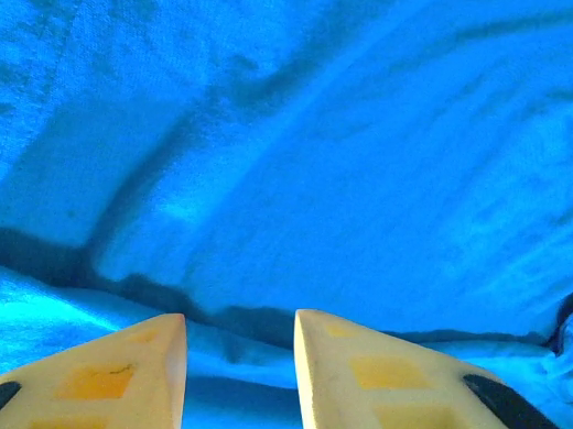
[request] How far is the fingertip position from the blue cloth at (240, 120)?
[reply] 8.7 centimetres
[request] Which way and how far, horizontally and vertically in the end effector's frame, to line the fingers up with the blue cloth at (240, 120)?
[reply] 0.1 centimetres to the right / 2.0 centimetres up
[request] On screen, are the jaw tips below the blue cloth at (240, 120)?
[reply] yes
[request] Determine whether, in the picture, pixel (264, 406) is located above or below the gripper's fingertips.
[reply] below
